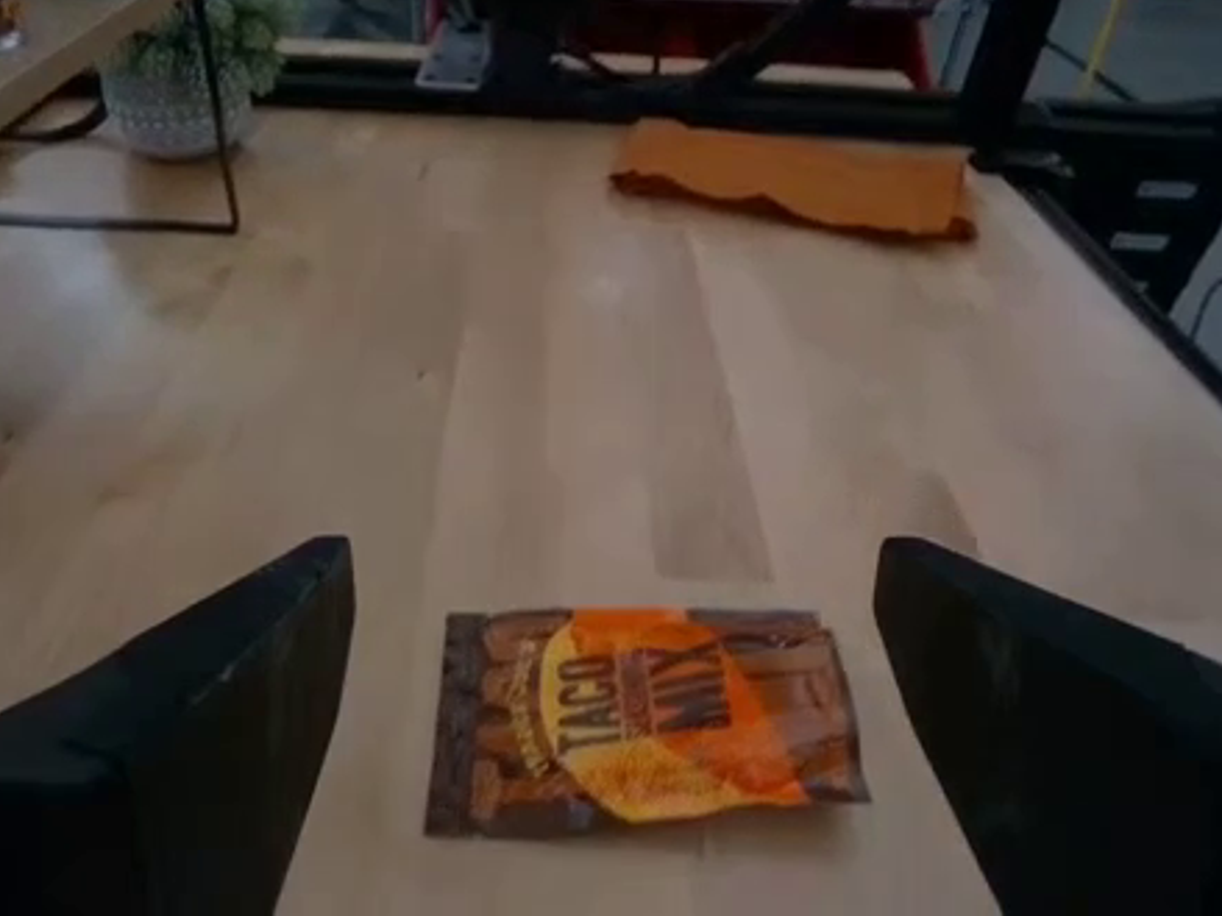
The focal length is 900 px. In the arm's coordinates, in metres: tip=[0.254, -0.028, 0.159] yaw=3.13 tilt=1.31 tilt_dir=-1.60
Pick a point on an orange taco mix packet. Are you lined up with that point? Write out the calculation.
Orange taco mix packet: pixel (627, 716)
Where the gripper would land, going straight down: below the image
Offset right in the image: about 0.028 m
Offset up in the image: about 0.094 m
Image right, in the arm's axes = (cos(yaw), sin(yaw)) = (cos(3.13), sin(3.13)) = (-1.000, 0.012)
Image up, in the arm's axes = (-sin(yaw), cos(yaw)) = (-0.012, -1.000)
Move = offset right * image right + offset up * image up = 0.028 * (-1.000, 0.012) + 0.094 * (-0.012, -1.000) = (-0.029, -0.094) m
Goal = tip + move = (0.254, -0.028) + (-0.029, -0.094) = (0.225, -0.122) m
Distance to move = sqrt((-0.029)^2 + (-0.094)^2) = 0.098 m
Lined up (within 0.02 m)? 0.098 >= 0.02, so no
